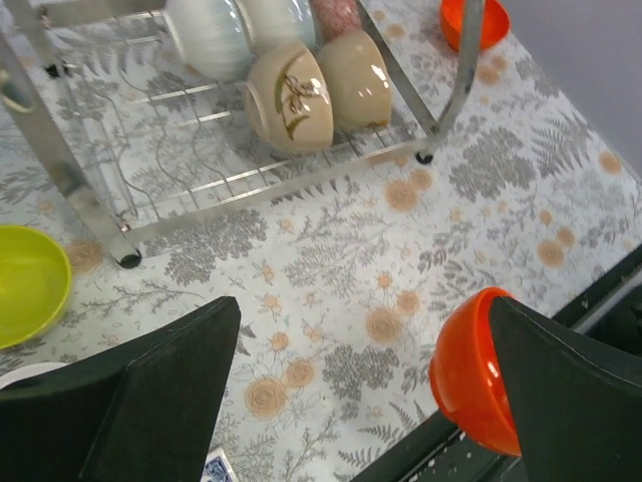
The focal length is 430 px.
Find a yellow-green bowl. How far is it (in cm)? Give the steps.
Position in the image: (9, 275)
Edge pixels: (9, 225), (9, 345)
Span in the image = 345 - 225 = 120 px
Physical span ≈ 10.8 cm
Depth = focal length × physical span / span in the image = 430 × 10.8 / 120 = 38.7 cm
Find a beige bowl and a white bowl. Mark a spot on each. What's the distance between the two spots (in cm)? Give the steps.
Beige bowl: at (351, 64), depth ≈ 44.2 cm
White bowl: at (204, 22), depth ≈ 42.8 cm
Offset in the image plane ≈ 15.1 cm
Depth offset = 44.2 - 42.8 = 1.4 cm
Distance = √(offset in the image plane² + depth offset²) = √(15.1² + 1.4²) = 15.2 cm
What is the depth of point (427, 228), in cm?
55.3
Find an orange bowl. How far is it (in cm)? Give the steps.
Position in the image: (466, 384)
Edge pixels: (467, 300), (476, 441)
Span in the image = √((476 - 467)² + (441 - 300)²) = 141 px
Physical span ≈ 8.6 cm
Depth = focal length × physical span / span in the image = 430 × 8.6 / 141 = 26.2 cm
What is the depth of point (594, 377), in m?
0.081
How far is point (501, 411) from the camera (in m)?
0.241
